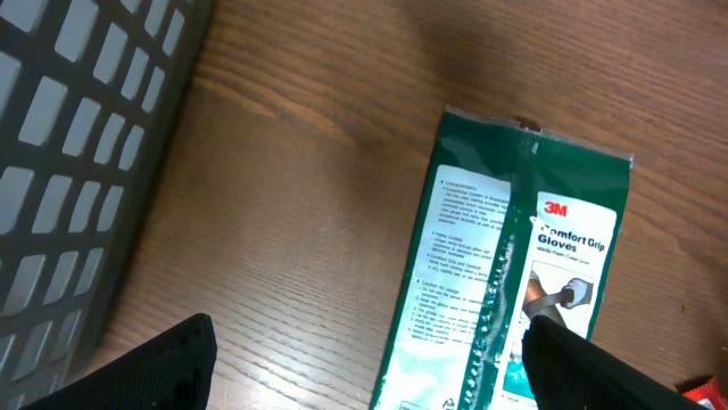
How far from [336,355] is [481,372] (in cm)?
9.6

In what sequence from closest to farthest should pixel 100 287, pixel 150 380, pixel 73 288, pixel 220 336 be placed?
pixel 150 380
pixel 73 288
pixel 100 287
pixel 220 336

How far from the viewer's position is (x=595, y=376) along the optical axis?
0.221 ft

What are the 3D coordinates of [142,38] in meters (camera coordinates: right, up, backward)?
(-0.114, 0.085, -0.186)

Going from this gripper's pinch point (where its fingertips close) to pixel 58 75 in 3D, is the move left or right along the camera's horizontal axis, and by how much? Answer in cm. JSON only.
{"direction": "left", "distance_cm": 11.9}

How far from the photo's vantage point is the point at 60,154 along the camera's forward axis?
15.6 centimetres

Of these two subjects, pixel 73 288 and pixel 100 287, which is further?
pixel 100 287

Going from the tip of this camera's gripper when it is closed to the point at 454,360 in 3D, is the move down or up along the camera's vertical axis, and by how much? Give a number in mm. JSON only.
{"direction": "down", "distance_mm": 67}

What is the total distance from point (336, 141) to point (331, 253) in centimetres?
7.8

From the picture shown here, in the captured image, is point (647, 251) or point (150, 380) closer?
point (150, 380)

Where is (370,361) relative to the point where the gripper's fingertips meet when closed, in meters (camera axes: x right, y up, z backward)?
(0.003, -0.072, -0.154)

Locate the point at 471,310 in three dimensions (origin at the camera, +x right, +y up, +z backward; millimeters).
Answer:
(69, -68, -242)

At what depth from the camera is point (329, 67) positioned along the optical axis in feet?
0.88

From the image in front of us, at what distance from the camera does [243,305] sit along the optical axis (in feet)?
0.83

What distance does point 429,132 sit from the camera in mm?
264

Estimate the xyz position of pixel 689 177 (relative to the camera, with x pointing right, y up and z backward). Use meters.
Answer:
(0.234, 0.021, -0.265)

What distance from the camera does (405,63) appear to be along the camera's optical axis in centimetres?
26.9

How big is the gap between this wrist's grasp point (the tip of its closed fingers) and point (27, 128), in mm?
146

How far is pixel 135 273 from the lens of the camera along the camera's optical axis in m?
0.25

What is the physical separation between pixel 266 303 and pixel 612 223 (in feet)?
0.80

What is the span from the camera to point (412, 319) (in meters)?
0.24

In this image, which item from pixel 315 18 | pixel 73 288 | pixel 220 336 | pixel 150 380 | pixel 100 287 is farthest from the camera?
pixel 315 18

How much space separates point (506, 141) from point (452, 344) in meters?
0.14

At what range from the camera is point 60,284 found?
181 millimetres

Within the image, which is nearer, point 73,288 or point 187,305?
point 73,288

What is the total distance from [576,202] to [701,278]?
11.0cm
